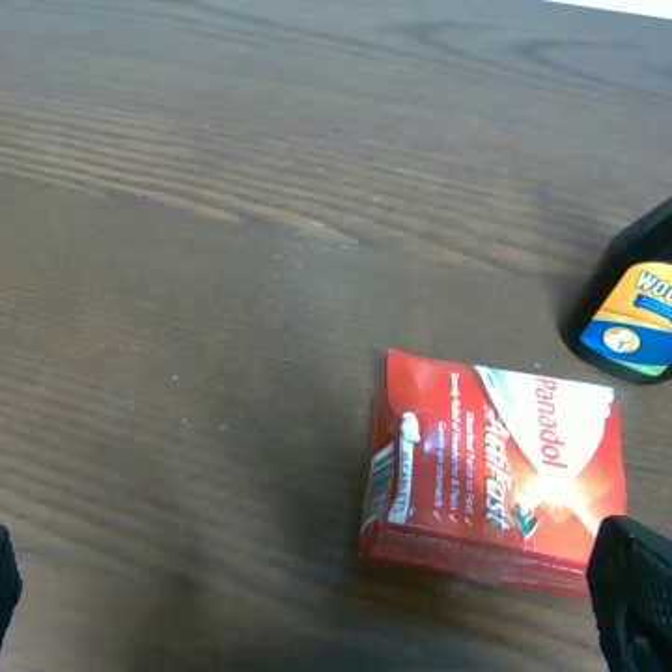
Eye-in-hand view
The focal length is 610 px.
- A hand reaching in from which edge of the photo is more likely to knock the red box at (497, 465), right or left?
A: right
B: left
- A
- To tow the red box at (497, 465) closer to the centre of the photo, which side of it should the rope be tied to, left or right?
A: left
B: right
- A
